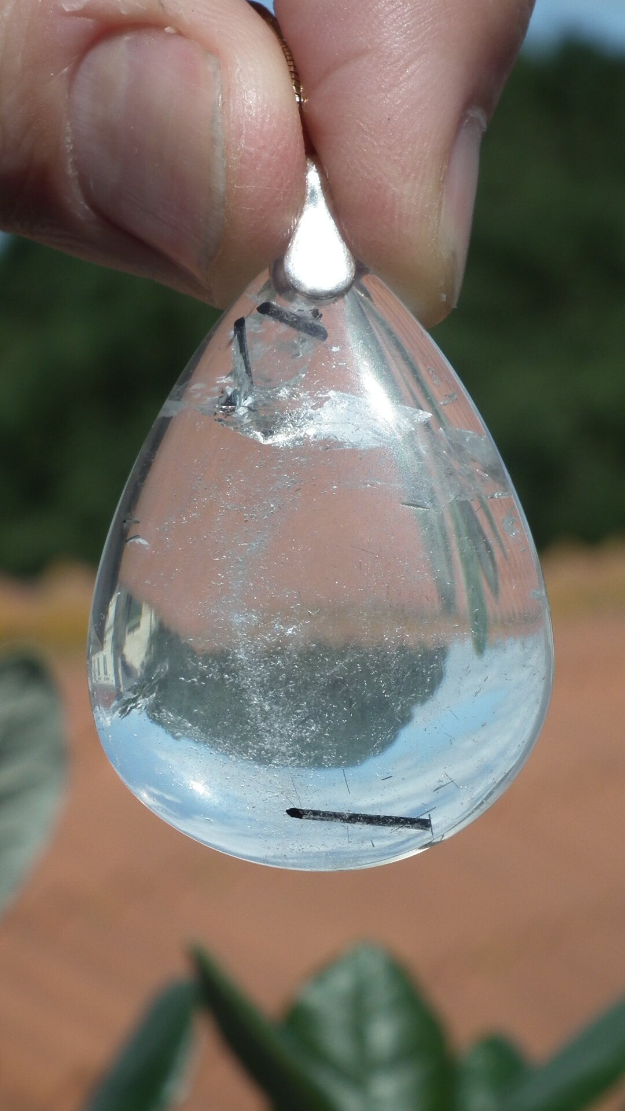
Question: how wide the clear quartz pendant at (317,584) is, in centimeters? Reply in plain English.
Answer: For the clear quartz pendant at (317,584), the width is 2.7 cm.

Question: length the clear quartz pendant at (317,584) please
Give it in centimeters. Reply in plain English.
Answer: The longest visible dimension of the clear quartz pendant at (317,584) is 4.3 cm.

Question: What is the distance between the camera and the clear quartz pendant at (317,584), in centimeters? Reply in plain English.
Answer: The camera sees the clear quartz pendant at (317,584) at a depth of 10.3 cm.

